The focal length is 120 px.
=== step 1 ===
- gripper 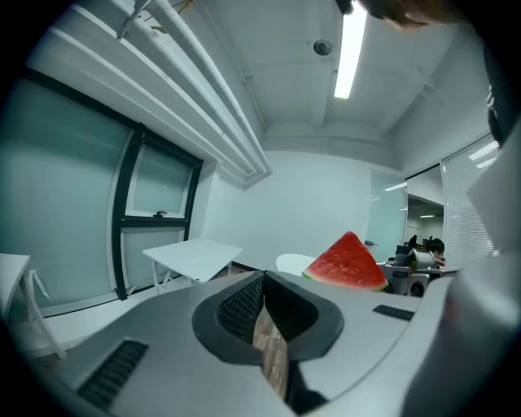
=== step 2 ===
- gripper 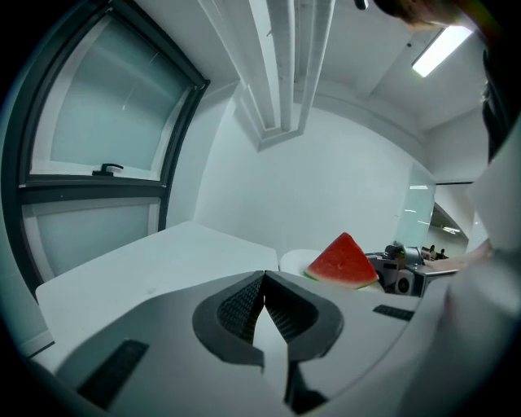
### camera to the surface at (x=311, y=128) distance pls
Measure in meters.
about 1.39 meters

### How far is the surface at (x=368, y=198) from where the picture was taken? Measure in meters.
about 1.32 meters

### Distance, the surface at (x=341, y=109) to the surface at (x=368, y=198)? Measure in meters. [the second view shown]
about 1.32 meters

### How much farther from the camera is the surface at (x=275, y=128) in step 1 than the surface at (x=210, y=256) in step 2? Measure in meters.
1.89 meters

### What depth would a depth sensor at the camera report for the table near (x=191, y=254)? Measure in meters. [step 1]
about 0.91 meters

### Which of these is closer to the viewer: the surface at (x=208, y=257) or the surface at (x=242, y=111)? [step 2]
the surface at (x=208, y=257)

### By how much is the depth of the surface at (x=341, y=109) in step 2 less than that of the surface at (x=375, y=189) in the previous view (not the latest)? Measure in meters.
0.38 meters

